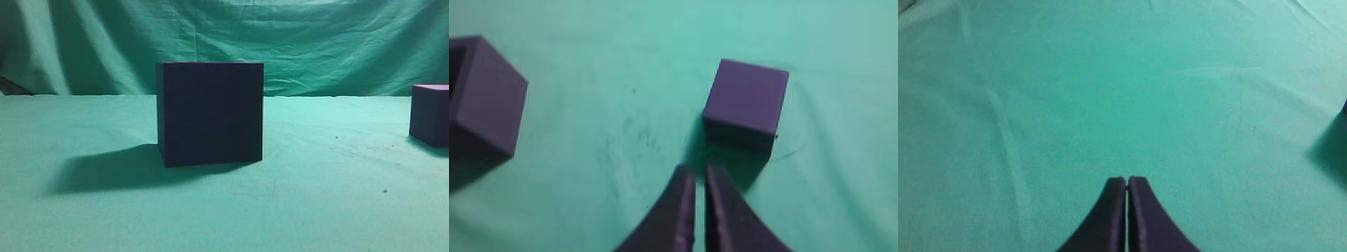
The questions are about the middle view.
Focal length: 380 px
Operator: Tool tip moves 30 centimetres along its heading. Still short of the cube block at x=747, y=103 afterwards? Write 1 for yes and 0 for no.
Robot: 0
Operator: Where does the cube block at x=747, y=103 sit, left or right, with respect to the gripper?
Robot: right
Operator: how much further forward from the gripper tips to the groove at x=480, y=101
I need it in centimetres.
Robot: 16.1
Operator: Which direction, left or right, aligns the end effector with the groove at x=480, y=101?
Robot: left
